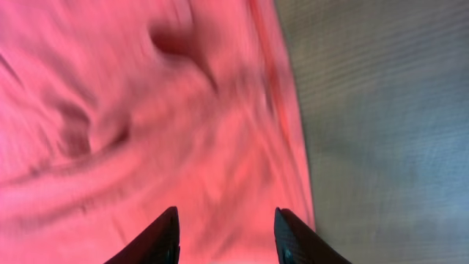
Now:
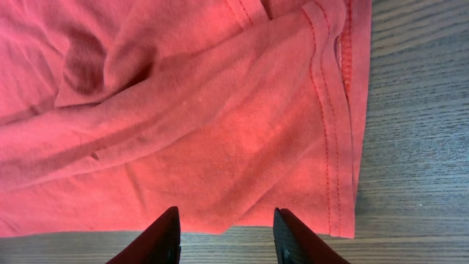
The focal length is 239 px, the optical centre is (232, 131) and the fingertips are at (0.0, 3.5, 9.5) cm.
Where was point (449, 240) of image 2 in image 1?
out of view
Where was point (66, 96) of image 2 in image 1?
[59, 157]
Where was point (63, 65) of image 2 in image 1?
[56, 132]
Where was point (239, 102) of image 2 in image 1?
[199, 157]
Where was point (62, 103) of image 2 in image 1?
[56, 163]
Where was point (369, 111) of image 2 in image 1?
[310, 155]
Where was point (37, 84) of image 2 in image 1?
[35, 148]
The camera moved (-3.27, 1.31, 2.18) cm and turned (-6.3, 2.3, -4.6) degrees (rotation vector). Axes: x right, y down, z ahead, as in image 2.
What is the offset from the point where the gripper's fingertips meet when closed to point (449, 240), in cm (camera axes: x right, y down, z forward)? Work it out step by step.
Same point in image 1: out of view, so can't triangulate
Depth ≈ 14.8 cm
Right of the camera ≈ 13.6 cm
Down from the camera ≈ 6.8 cm
From the fingertips = (right, down, depth) - fingertips = (13.6, 6.8, 14.8) - (0.0, 3.5, 9.5) = (13.6, 3.3, 5.3) cm
If I closed now, would that point be between the fingertips? no
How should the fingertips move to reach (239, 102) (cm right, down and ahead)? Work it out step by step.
Same point in image 1: (199, 157)
Lens distortion: small
Corrected for the turn = (199, 157) rotated by (6.3, -2.3, 4.6) degrees = (188, 128)
Shift in x = 188 - 239 = -51 px
Pixels from centre = 188 - 232 = -44 px
Depth = (focal length · move right - pixels from centre · move ahead) / shift = (239 · (-3.27) - (-44) · 2.18) / (-51) = (-781.53 - (-95.92)) / (-51) = -685.61 / (-51) = 13.4 cm
Right of the camera = (x - centre x) · depth / focal length = (239 - 232) · 13.4 / 239 = 0.4 cm
Down from the camera = (y - centre y) · depth / focal length = (102 - 131) · 13.4 / 239 = -1.6 cm
From the fingertips = (right, down, depth) - fingertips = (0.4, -1.6, 13.4) - (0.0, 3.5, 9.5) = (0.4, -5.1, 3.9) cm
If I closed now, would that point be between the fingertips? no
